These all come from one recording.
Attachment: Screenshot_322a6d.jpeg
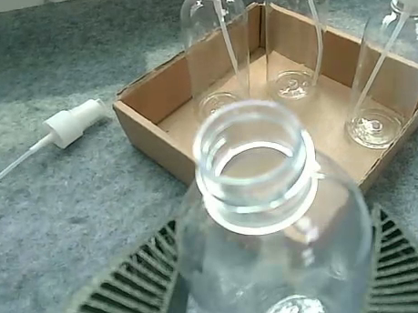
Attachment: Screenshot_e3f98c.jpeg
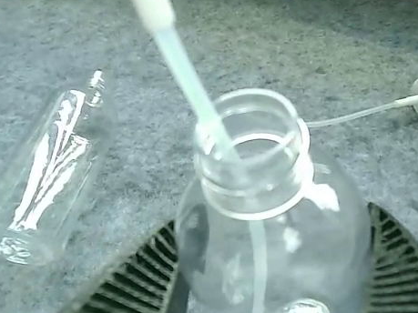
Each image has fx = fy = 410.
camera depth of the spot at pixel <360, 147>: 22.4 centimeters
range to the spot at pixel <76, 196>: 23.0 centimeters
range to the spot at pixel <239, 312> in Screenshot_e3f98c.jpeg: 10.0 centimeters
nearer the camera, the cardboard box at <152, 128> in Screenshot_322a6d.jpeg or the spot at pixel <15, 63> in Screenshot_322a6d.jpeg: the cardboard box at <152, 128> in Screenshot_322a6d.jpeg
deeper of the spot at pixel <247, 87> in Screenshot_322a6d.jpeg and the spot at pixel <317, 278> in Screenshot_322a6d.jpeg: the spot at pixel <247, 87> in Screenshot_322a6d.jpeg
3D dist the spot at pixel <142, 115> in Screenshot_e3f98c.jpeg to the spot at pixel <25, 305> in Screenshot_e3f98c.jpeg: 12.1 centimeters
